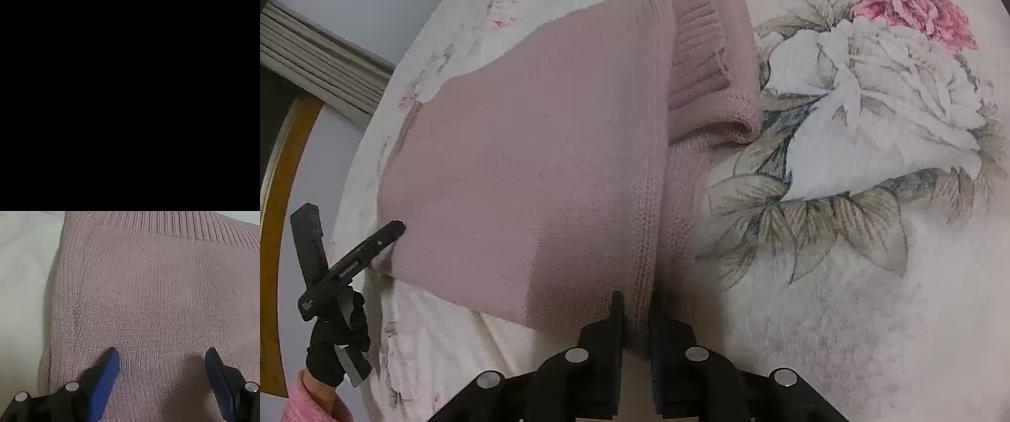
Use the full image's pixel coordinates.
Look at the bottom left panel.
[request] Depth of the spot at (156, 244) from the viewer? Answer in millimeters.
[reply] 160 millimeters
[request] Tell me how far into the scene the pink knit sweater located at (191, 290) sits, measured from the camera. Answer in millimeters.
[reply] 139 millimeters
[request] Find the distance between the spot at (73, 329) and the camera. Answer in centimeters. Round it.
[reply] 11 centimeters
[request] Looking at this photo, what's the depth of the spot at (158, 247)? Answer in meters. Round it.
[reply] 0.16 meters
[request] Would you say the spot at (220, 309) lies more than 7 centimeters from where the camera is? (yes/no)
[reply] yes
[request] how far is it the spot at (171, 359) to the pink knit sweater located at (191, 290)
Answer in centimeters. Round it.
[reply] 6 centimeters
